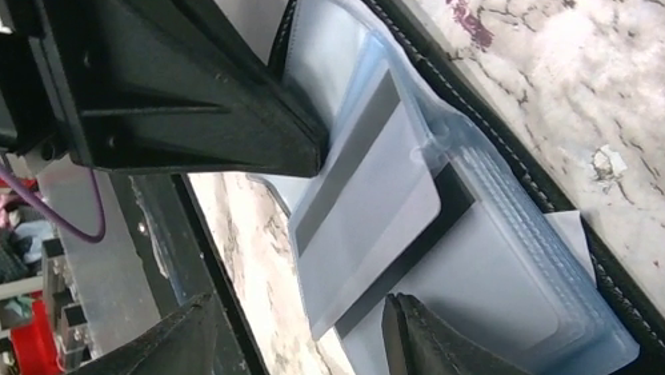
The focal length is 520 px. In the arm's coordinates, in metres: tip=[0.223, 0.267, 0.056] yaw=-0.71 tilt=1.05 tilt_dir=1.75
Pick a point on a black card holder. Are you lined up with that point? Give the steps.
Black card holder: at (664, 367)
Where the gripper would land, going straight down: (364, 287)
Error right in the picture ≈ 0.079 m
Error up in the picture ≈ 0.002 m
Picture right, in the arm's axes = (cos(yaw), sin(yaw)) = (cos(-0.71), sin(-0.71)) = (0.758, -0.652)
Picture up, in the arm's axes = (-sin(yaw), cos(yaw)) = (0.652, 0.758)
Move = error right × picture right + error up × picture up = 0.079 × (0.758, -0.652) + 0.002 × (0.652, 0.758) = (0.061, -0.050) m
New position = tip + move = (0.223, 0.267) + (0.061, -0.050) = (0.284, 0.217) m
Distance to move = √(0.061² + (-0.050)²) = 0.079 m
Lined up (within 0.02 m)? 0.079 ≥ 0.02, so no
